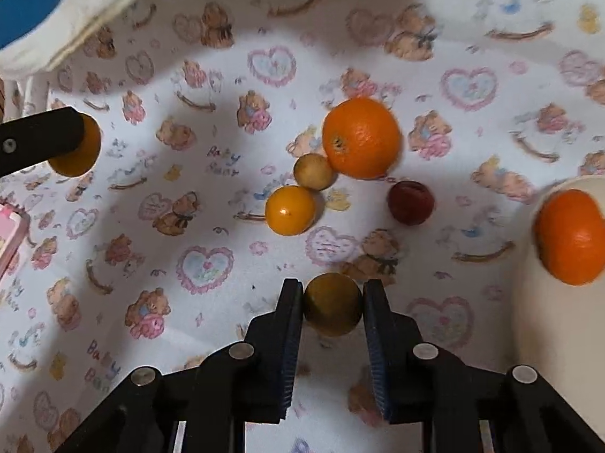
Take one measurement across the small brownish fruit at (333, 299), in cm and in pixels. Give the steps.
Real size ~ 2.4 cm
Endpoints: (333, 272), (333, 337)
Size in pixels = 337 - 272 = 65 px
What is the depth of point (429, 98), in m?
0.20
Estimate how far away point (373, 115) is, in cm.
18.6
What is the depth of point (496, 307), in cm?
14.9
